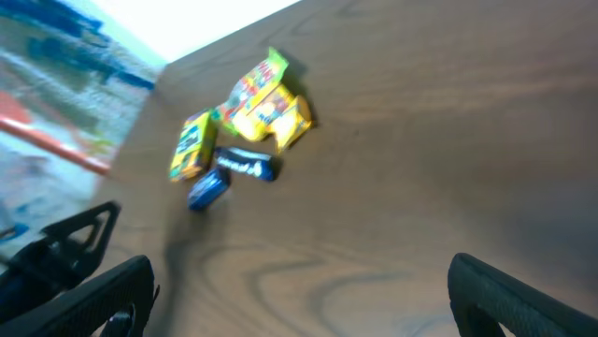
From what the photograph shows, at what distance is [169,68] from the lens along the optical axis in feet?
3.153

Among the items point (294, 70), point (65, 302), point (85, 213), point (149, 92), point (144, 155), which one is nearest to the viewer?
point (65, 302)

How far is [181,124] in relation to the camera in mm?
706

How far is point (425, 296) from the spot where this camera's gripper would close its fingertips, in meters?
0.208

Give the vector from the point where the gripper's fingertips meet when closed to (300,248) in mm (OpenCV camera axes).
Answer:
(5, 59, 258)

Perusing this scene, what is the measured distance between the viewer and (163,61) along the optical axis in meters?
0.994

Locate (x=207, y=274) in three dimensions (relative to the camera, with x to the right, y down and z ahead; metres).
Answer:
(-0.124, 0.150, 0.423)

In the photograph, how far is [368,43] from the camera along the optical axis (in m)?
0.447

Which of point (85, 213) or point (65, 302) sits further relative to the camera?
point (85, 213)

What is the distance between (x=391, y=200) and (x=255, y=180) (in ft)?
0.703

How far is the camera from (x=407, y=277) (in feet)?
0.886

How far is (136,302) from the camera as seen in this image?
8.6 cm

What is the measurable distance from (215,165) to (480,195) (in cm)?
41.0

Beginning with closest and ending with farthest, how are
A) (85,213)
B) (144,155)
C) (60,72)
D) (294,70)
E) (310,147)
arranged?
(85,213), (310,147), (294,70), (144,155), (60,72)

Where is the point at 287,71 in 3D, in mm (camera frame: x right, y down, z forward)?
(-16, -171, 543)

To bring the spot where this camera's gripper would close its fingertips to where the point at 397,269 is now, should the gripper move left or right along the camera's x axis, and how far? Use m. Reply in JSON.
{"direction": "right", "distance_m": 0.094}

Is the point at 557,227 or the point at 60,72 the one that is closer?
the point at 557,227

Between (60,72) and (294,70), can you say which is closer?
(294,70)

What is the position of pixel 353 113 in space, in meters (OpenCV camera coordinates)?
(0.076, -0.070, 0.400)

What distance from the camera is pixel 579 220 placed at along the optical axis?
219mm

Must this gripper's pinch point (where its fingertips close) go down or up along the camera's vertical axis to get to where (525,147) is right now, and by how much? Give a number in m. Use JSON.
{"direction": "up", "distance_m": 0.052}

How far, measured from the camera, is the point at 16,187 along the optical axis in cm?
74.4

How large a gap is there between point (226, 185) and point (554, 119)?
0.408 m

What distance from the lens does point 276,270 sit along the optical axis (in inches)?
14.12

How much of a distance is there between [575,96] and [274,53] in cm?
41.5

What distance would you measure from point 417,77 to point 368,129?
8.5cm

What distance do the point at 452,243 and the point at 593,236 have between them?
9.0 cm
